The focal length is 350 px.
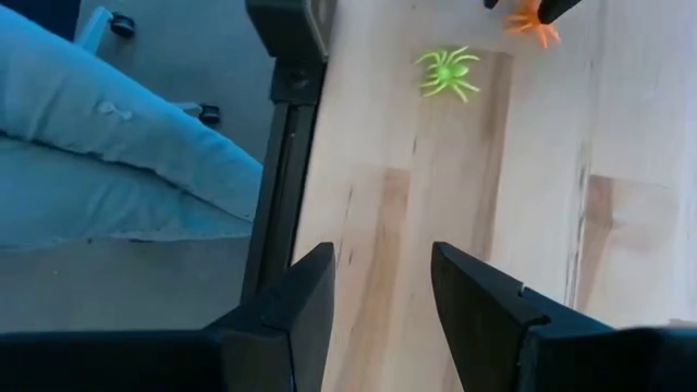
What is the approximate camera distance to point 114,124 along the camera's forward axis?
1.729 ft

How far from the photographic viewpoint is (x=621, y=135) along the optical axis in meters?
0.177

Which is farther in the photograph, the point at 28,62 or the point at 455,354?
the point at 28,62

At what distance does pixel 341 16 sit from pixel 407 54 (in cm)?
4.1

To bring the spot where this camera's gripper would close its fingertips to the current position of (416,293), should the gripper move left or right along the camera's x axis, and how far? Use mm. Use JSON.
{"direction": "right", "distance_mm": 19}

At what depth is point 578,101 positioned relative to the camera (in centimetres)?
17.9

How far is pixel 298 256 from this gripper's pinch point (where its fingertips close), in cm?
7.8

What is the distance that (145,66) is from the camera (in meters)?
1.132

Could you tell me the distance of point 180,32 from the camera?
1.141 m

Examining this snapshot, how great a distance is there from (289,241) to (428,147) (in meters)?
0.084

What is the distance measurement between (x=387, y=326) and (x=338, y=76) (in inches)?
5.02

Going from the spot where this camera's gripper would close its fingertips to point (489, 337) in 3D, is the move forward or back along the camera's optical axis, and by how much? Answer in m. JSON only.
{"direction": "back", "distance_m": 0.038}

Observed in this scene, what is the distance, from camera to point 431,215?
17.5 cm

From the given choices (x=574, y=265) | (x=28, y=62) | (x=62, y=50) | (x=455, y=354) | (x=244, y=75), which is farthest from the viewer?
(x=244, y=75)

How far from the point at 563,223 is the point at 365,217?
9.8 cm

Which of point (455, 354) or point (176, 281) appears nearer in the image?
point (455, 354)

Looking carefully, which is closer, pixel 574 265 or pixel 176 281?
pixel 574 265

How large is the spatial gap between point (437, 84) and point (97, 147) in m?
0.548

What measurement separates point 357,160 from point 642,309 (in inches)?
6.11

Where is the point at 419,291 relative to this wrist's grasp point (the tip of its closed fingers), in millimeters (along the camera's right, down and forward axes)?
(20, 27, 63)

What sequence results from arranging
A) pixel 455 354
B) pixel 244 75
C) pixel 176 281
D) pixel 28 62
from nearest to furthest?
pixel 455 354 < pixel 28 62 < pixel 176 281 < pixel 244 75

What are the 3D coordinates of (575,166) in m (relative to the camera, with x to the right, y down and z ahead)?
(0.110, -0.015, 0.176)

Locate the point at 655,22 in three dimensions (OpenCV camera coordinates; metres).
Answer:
(0.155, -0.091, 0.182)

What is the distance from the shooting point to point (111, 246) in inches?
41.47

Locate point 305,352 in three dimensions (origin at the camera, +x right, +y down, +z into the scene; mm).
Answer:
(-10, 30, 67)

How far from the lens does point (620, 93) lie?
0.179 m

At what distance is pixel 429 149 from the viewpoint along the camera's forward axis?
178mm
